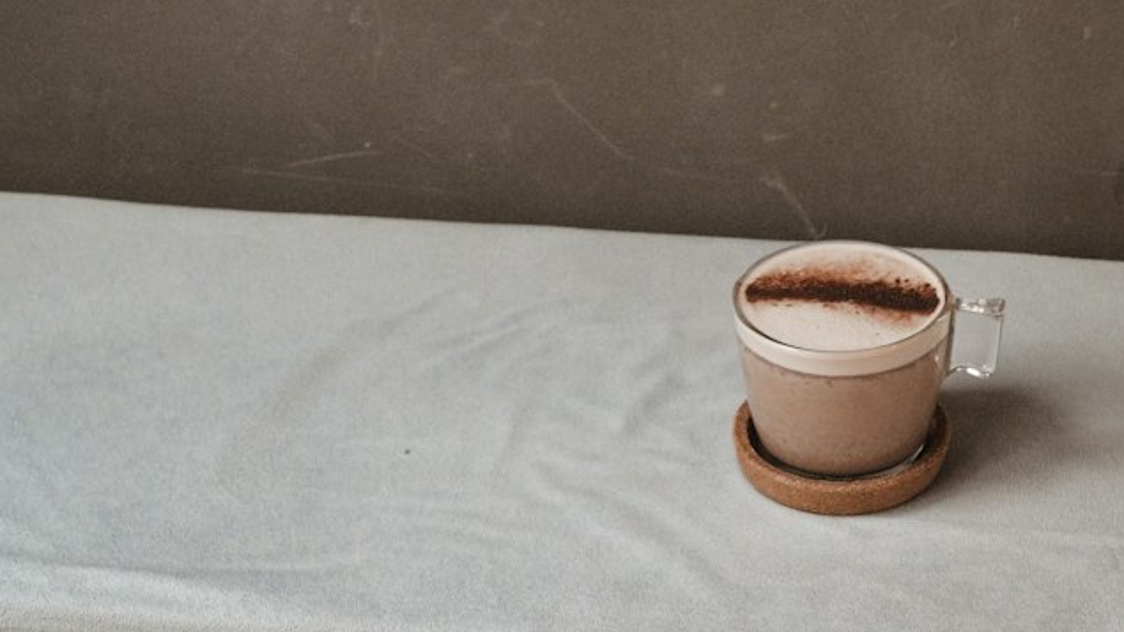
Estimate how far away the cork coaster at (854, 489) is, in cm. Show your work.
Edges: (734, 453), (947, 457)
True span ≈ 12.5 cm
Span in pixels = √((947 − 734)² + (457 − 453)²) = 213 px
Focal length ≈ 2060 px
Distance = focal length × true span / span in pixels = 2060 × 12.5 / 213 = 120.9 cm
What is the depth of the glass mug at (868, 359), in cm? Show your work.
Edges: (737, 352), (999, 352)
True span ≈ 15.4 cm
Span in pixels = 999 − 737 = 262 px
Distance = focal length × true span / span in pixels = 2060 × 15.4 / 262 = 121.1 cm
